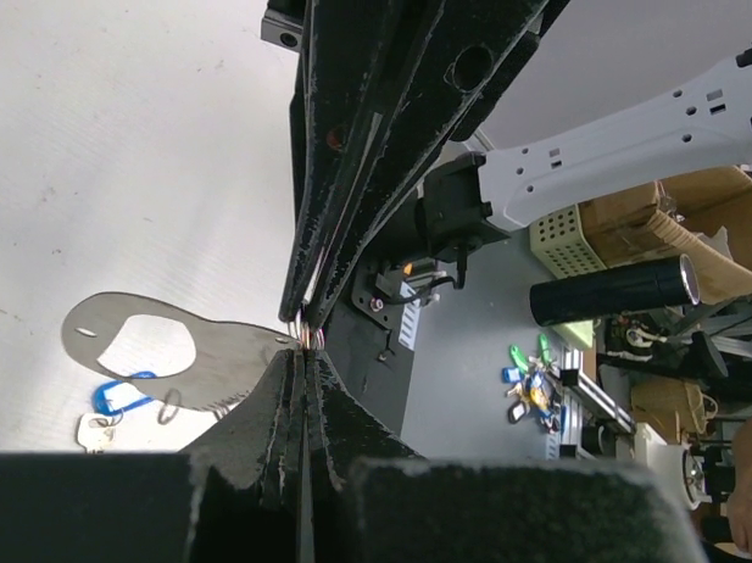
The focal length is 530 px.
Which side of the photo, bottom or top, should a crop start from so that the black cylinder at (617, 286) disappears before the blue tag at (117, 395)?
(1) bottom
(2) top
2
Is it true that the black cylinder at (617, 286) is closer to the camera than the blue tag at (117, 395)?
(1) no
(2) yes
1
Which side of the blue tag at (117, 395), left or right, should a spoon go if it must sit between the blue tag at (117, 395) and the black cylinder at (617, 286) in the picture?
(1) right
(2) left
1
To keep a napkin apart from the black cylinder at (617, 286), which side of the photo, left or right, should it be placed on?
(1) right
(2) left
2
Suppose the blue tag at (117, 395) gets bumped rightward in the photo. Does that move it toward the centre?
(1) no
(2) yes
2
